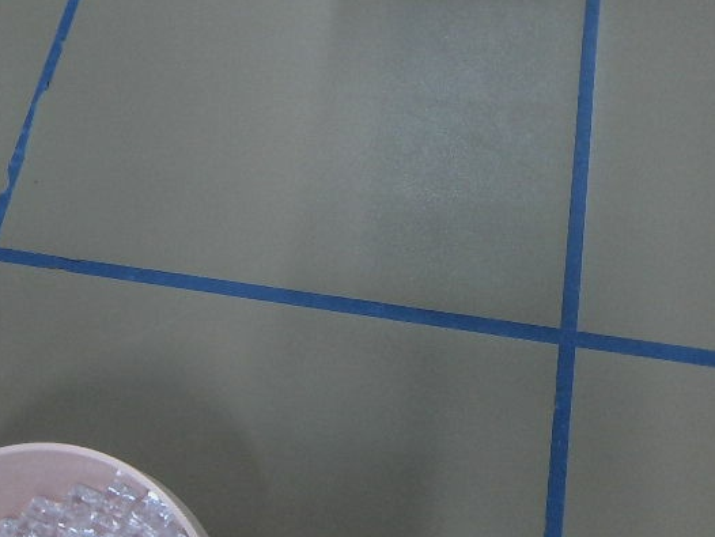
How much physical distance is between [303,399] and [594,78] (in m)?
0.297

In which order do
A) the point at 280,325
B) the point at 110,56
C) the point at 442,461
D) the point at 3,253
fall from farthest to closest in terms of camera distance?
the point at 110,56 > the point at 3,253 > the point at 280,325 > the point at 442,461

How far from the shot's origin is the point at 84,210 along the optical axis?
0.444m

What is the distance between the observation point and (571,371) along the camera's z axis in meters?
0.391

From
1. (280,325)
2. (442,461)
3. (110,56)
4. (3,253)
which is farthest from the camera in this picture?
(110,56)

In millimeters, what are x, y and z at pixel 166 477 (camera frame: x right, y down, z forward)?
(-119, 130, 391)

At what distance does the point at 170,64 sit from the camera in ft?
1.545

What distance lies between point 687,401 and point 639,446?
40mm

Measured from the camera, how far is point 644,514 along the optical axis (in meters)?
0.367

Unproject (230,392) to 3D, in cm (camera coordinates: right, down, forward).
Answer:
(-8.1, 7.9, 40.2)

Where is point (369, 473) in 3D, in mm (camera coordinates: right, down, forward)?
(7, 124, 384)

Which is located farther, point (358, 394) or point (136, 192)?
point (136, 192)

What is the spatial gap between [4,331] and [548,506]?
0.369 metres

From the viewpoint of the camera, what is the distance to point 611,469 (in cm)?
37.5

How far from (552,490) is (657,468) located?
6.2 centimetres

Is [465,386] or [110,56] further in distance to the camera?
[110,56]

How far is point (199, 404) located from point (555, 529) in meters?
0.227

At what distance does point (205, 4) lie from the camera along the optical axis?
483mm

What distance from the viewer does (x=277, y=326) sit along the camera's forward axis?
411 mm

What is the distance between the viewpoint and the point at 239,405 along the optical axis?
400 mm

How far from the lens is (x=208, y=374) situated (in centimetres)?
40.6

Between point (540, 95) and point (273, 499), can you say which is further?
point (540, 95)

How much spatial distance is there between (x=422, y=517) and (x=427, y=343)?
0.103m
